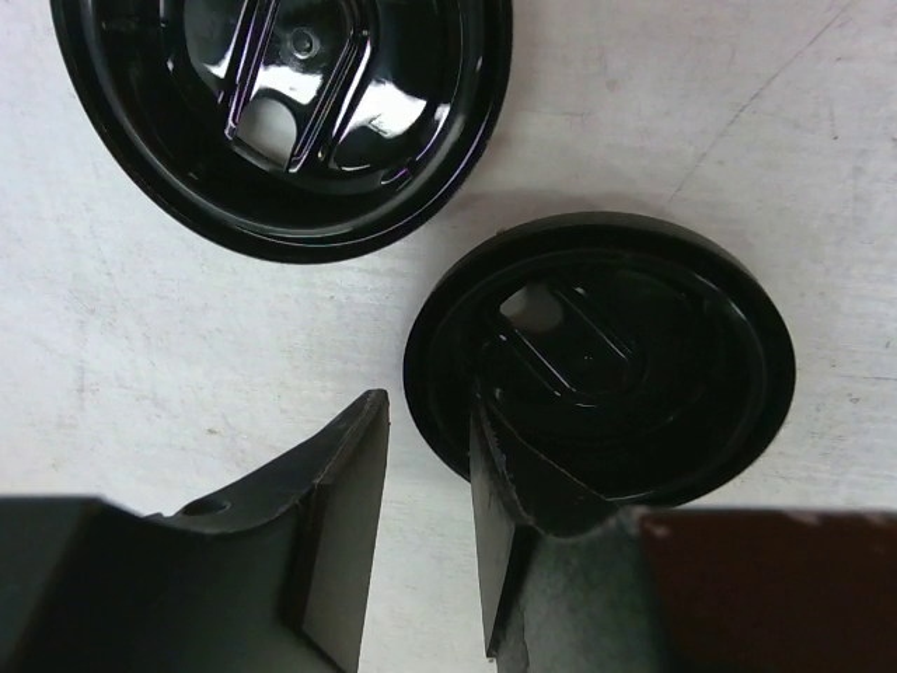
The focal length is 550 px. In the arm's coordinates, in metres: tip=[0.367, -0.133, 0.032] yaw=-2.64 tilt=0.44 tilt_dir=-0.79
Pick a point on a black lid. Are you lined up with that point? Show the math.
Black lid: at (374, 97)
Going straight down, the gripper lands at: (427, 406)
Error right in the picture ≈ -0.012 m
Error up in the picture ≈ 0.076 m
Picture right, in the arm's axes = (cos(yaw), sin(yaw)) = (cos(-2.64), sin(-2.64)) = (-0.877, -0.481)
Picture up, in the arm's axes = (-sin(yaw), cos(yaw)) = (0.481, -0.877)
Move = error right × picture right + error up × picture up = -0.012 × (-0.877, -0.481) + 0.076 × (0.481, -0.877) = (0.047, -0.061) m
New position = tip + move = (0.367, -0.133) + (0.047, -0.061) = (0.414, -0.194) m
Distance to move = √(0.047² + (-0.061)²) = 0.077 m
Lined up (within 0.02 m)? 0.077 ≥ 0.02, so no
